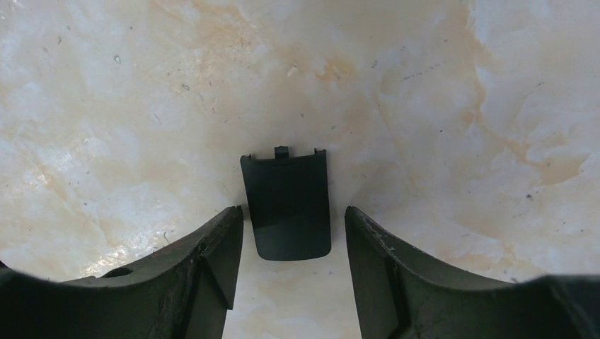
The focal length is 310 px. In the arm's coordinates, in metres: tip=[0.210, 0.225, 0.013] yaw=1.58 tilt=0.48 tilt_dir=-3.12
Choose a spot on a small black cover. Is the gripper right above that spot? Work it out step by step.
Small black cover: at (284, 179)
Where the gripper would land: (291, 213)
Gap right in the picture ≈ -0.004 m
Gap up in the picture ≈ 0.019 m
Picture right, in the arm's axes = (cos(yaw), sin(yaw)) = (cos(1.58), sin(1.58)) = (-0.009, 1.000)
Picture up, in the arm's axes = (-sin(yaw), cos(yaw)) = (-1.000, -0.009)
Move = gap right · picture right + gap up · picture up = -0.004 · (-0.009, 1.000) + 0.019 · (-1.000, -0.009) = (-0.019, -0.004) m
Goal = tip + move = (0.210, 0.225) + (-0.019, -0.004) = (0.191, 0.221) m
Length of the move = √((-0.019)² + (-0.004)²) = 0.019 m
Lined up (within 0.02 m)? 0.019 < 0.02, so yes
